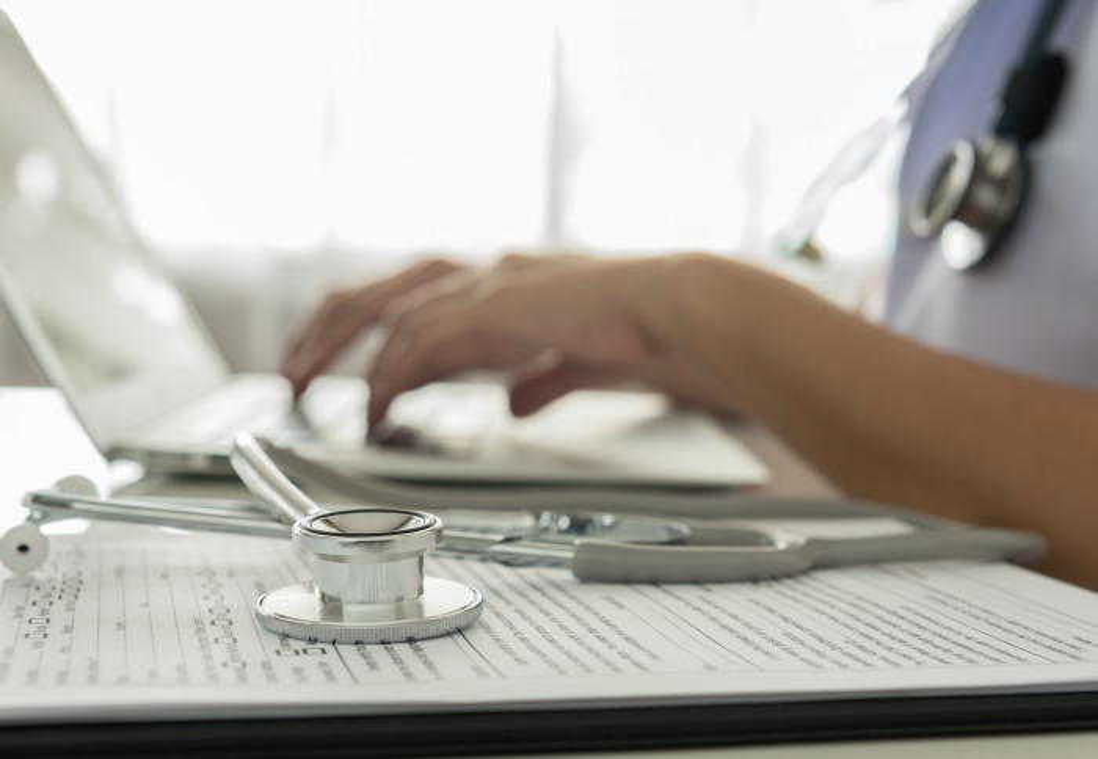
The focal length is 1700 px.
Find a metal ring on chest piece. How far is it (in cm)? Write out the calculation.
Location: (369, 581)
Edge pixels: (259, 598), (474, 588)
Size in the image = √((474 − 259)² + (598 − 588)²) = 215 px
True size ≈ 4.3 cm
Distance = focal length × true size / size in the image = 1700 × 4.3 / 215 = 34.0 cm
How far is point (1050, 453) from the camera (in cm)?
44.7
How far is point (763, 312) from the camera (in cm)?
50.1
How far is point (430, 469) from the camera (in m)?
0.476
